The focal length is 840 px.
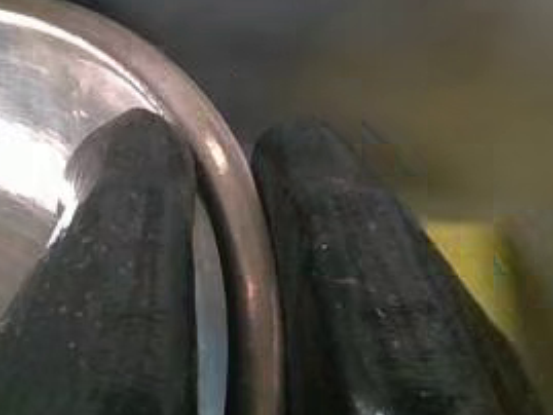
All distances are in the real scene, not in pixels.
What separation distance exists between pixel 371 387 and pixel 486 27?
0.178 m

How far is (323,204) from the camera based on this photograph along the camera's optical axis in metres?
0.079

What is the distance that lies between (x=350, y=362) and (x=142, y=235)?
20 millimetres

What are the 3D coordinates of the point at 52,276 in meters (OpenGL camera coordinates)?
(-0.019, -0.006, -0.068)

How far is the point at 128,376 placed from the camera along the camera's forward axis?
0.193 feet

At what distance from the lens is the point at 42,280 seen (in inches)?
2.68

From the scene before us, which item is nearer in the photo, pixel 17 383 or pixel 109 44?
pixel 17 383

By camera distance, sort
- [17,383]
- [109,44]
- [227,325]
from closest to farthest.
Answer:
[17,383]
[227,325]
[109,44]

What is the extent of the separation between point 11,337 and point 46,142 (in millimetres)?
87

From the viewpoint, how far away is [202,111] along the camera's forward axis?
107 millimetres

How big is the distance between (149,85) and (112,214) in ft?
0.157

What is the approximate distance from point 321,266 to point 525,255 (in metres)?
0.208

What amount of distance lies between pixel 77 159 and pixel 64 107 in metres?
0.046

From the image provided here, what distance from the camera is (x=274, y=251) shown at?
86mm

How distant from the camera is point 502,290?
27.1cm

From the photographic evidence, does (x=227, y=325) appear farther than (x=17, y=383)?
Yes

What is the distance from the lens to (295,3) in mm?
246

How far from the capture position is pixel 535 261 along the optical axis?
26.6 centimetres

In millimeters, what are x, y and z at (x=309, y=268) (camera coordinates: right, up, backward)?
(3, -5, -74)

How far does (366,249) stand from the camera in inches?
2.85

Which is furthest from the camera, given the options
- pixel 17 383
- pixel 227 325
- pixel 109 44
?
pixel 109 44

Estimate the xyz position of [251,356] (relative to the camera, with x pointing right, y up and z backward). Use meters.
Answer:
(-0.003, -0.013, -0.078)
